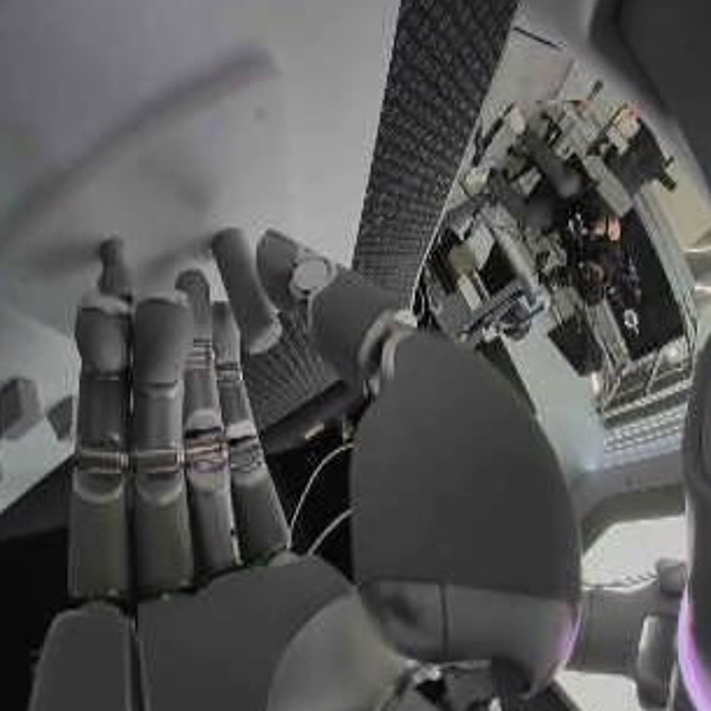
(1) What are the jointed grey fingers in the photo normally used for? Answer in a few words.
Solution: Gripping and holding objects
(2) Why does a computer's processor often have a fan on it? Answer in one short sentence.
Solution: The fan carries heat away so the processor doesn't overheat.
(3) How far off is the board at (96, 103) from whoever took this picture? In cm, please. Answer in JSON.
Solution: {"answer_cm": 5.4}
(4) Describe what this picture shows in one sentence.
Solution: A grey robotic hand with jointed fingers reaches over a pale surface, with a dark textured strip beside it and a cluttered area of equipment in the background.
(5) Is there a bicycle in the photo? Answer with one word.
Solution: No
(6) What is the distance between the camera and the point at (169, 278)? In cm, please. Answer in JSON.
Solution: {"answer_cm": 12.2}
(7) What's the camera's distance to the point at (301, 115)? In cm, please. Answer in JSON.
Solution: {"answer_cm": 10.6}
